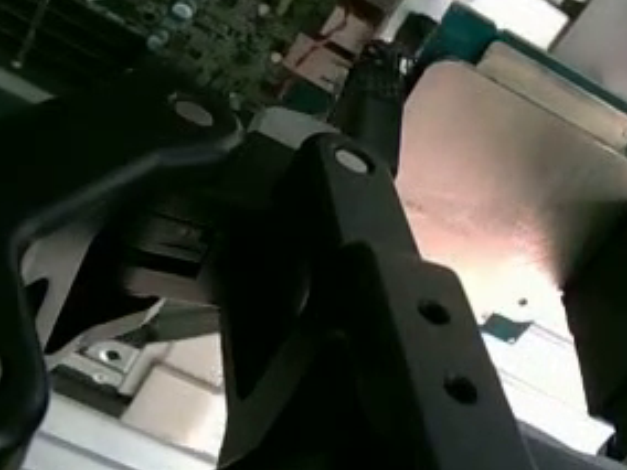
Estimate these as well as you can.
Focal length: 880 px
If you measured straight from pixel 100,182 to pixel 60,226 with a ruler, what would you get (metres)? about 0.007 metres
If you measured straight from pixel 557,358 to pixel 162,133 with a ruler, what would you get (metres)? about 0.430 metres
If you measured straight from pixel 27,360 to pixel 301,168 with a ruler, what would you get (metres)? about 0.047 metres
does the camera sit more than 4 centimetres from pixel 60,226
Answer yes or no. yes
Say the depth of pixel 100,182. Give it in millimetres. about 92 millimetres
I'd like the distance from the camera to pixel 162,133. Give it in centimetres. about 10.2 centimetres
